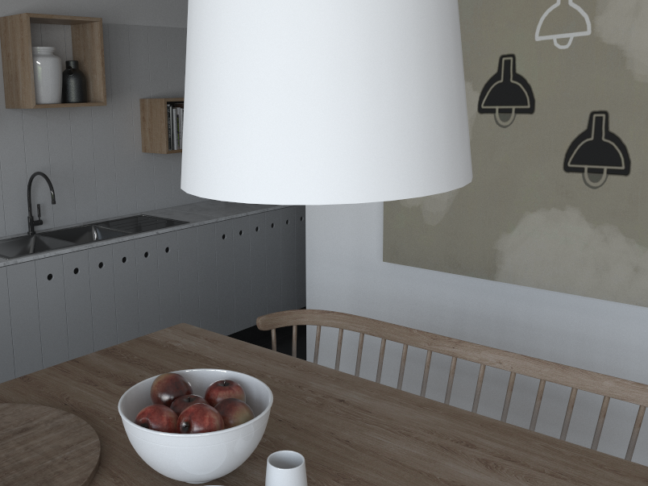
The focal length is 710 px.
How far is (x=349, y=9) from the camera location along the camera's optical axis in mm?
878

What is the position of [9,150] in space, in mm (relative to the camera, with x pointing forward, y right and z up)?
(3772, -1738, 510)

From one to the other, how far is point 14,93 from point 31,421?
2531 mm

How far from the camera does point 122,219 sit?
431 centimetres

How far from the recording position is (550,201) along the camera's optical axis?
260 centimetres

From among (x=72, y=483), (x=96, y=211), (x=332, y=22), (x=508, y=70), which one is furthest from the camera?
(x=96, y=211)

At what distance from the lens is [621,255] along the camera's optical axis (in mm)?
2484

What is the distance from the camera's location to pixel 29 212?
3.86 m

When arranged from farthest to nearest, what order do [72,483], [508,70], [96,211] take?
[96,211] → [508,70] → [72,483]

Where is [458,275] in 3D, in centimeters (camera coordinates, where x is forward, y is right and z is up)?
(293, 53, -13)

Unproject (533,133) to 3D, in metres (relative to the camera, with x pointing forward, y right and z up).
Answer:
(2.59, 0.73, 0.39)

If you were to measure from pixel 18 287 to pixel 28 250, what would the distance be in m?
0.54

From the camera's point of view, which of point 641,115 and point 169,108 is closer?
point 641,115

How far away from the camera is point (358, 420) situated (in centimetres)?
173

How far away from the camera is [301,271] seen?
508 cm

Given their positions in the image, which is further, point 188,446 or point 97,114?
point 97,114

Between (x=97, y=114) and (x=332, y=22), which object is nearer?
(x=332, y=22)

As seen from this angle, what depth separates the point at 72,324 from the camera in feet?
11.8

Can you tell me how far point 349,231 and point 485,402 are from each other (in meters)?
0.91

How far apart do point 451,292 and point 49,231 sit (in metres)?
2.30

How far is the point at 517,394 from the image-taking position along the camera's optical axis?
287 centimetres

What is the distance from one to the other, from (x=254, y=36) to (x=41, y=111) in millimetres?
3393

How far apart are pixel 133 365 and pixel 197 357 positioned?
0.19m
